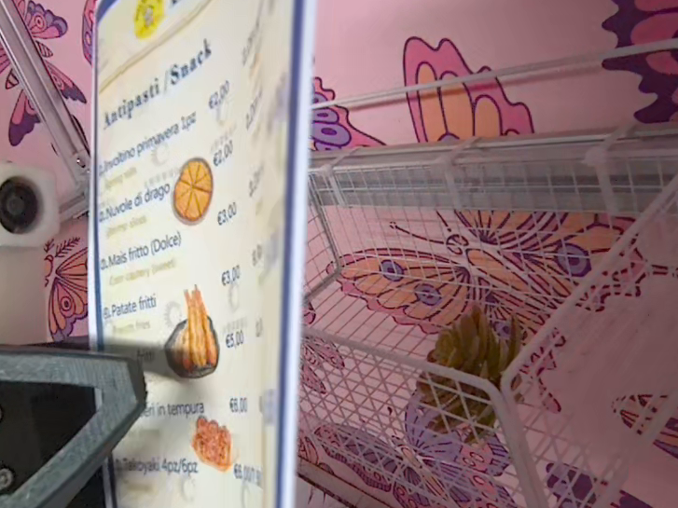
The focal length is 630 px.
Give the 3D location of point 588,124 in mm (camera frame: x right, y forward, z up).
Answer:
(128, 355, 62)

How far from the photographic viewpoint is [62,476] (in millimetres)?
188

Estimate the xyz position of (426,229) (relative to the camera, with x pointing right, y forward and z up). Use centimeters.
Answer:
(6.1, 47.8, 1.5)

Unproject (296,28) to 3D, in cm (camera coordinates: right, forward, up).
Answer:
(-0.5, 7.1, 2.3)

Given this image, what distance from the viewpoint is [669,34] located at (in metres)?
0.309

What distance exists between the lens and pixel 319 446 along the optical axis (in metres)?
0.799

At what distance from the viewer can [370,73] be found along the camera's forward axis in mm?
442

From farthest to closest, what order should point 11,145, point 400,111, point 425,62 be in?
point 11,145 > point 400,111 > point 425,62

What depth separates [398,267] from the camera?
0.524m

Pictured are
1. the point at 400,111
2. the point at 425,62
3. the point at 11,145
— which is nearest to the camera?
the point at 425,62

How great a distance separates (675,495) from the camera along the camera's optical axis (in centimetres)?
43.5

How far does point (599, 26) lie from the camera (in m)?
0.328

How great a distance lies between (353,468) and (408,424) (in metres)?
0.166

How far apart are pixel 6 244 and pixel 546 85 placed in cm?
28.2

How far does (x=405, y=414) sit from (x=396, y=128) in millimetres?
284

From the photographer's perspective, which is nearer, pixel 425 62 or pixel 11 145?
pixel 425 62

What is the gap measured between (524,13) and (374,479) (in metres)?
0.532

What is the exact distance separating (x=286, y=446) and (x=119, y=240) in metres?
0.136

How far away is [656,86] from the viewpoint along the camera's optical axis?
323 mm

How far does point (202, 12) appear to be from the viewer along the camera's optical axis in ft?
0.475

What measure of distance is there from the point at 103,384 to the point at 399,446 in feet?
1.668

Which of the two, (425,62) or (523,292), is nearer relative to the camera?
(425,62)
